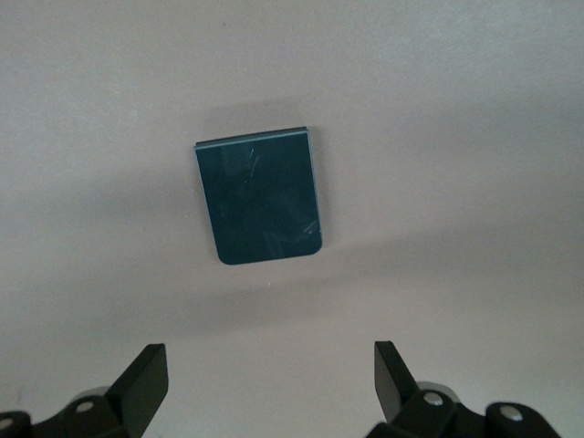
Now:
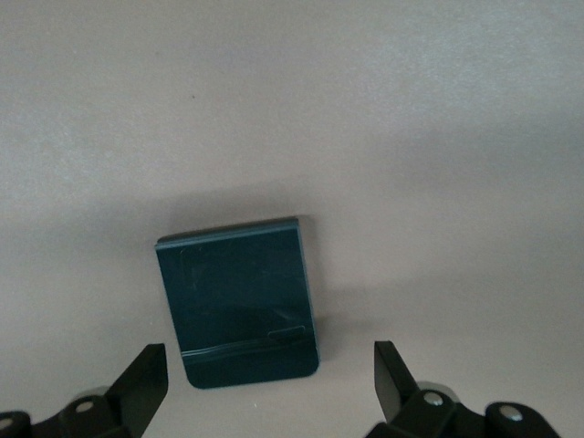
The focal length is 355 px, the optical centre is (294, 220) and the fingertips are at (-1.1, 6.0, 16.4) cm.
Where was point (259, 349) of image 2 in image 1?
[275, 233]
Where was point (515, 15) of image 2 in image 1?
out of view
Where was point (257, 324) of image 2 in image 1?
[274, 212]
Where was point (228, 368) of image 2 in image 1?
[250, 247]
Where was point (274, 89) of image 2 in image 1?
[290, 20]
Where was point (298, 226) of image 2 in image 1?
[309, 133]
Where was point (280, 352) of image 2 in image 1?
[291, 235]
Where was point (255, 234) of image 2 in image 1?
[273, 139]
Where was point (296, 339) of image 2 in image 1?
[304, 226]
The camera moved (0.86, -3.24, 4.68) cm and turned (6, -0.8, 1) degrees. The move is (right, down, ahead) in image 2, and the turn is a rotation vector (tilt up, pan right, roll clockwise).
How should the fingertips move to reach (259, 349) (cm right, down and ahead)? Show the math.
Match in image 1: (275, 233)
Lens distortion: small
Corrected for the turn = (275, 233) rotated by (-6, 0.8, -1) degrees = (280, 271)
Parallax in y = 271 - 349 = -78 px
Pixels from centre = 271 - 220 = 51 px
Depth = (focal length * move down - pixels from centre * move ahead) / parallax = (355 * (-3.24) - 51 * 4.68) / (-78) = (-1150.2 - 238.68) / (-78) = -1388.88 / (-78) = 17.8 cm
Right of the camera = (x - centre x) * depth / focal length = (259 - 294) * 17.8 / 355 = -1.8 cm
Down from the camera = (y - centre y) * depth / focal length = (349 - 220) * 17.8 / 355 = 6.5 cm
From the fingertips = (right, down, depth) - fingertips = (-1.8, 6.5, 17.8) - (-1.1, 6.0, 16.4) = (-0.7, 0.5, 1.4) cm
Between the fingers? maybe
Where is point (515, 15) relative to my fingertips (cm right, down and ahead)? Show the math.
Match in image 1: out of view, so can't triangulate
Depth ≈ 15.9 cm
Right of the camera ≈ 10.0 cm
Down from the camera ≈ -9.3 cm
From the fingertips = (right, down, depth) - fingertips = (10.0, -9.3, 15.9) - (-1.1, 6.0, 16.4) = (11.1, -15.3, -0.5) cm
Between the fingers? no
